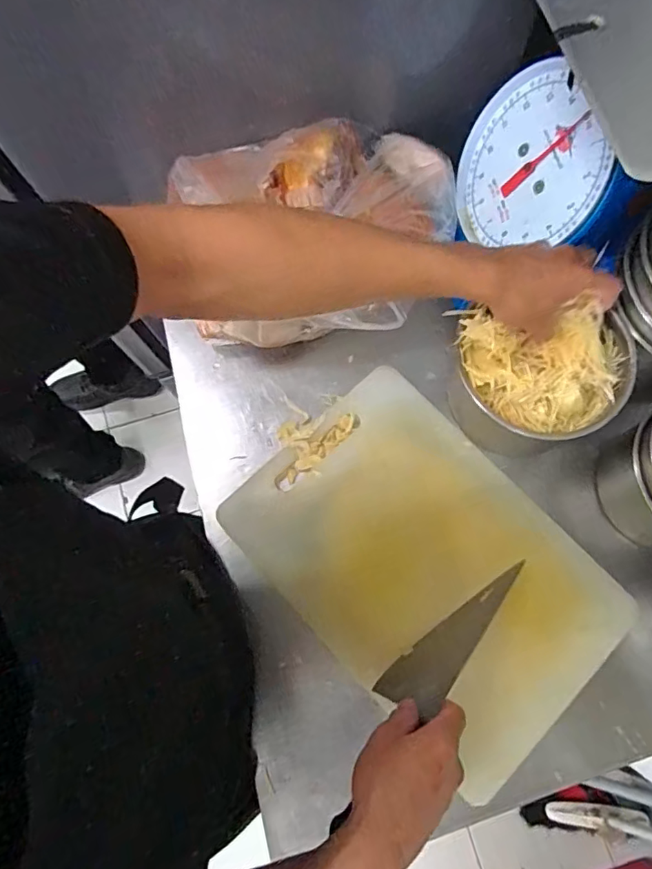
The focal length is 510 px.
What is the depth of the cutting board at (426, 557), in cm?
54.0
